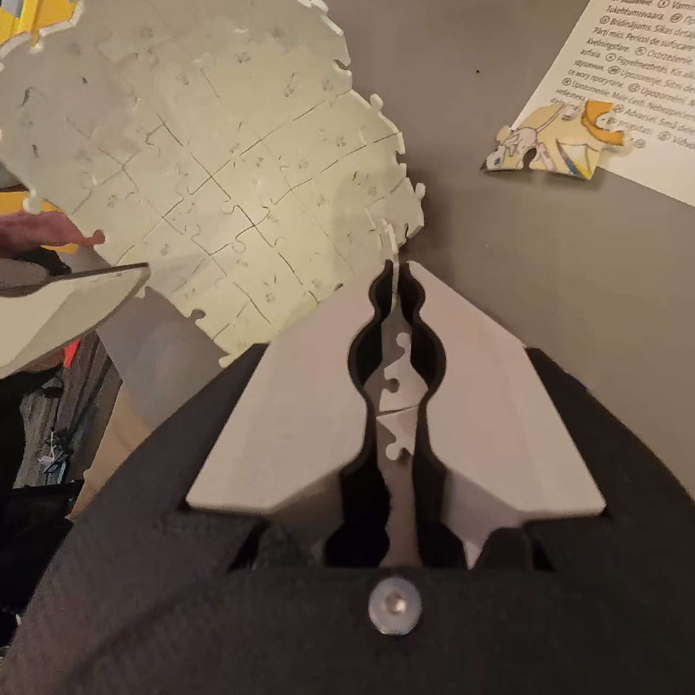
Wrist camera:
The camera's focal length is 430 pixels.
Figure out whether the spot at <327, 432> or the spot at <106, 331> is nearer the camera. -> the spot at <327, 432>
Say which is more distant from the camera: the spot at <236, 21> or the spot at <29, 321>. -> the spot at <29, 321>
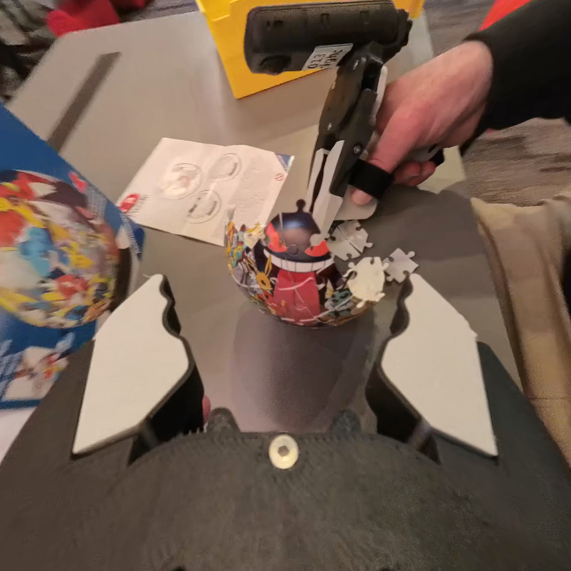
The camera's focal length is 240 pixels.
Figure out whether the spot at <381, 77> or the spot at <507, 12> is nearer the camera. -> the spot at <381, 77>
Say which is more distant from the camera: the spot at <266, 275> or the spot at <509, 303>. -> the spot at <509, 303>
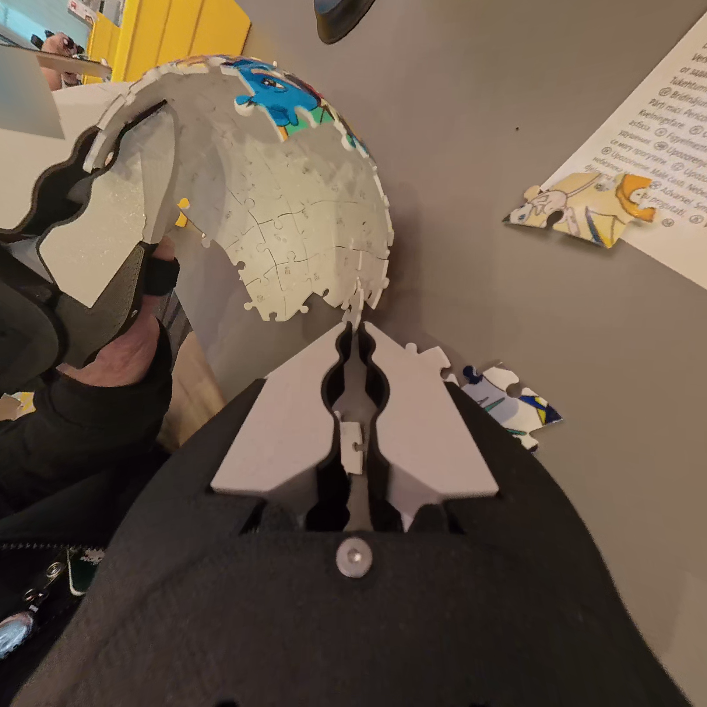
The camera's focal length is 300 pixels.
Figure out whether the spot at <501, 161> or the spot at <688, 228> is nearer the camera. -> the spot at <688, 228>
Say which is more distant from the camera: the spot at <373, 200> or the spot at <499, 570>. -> the spot at <373, 200>
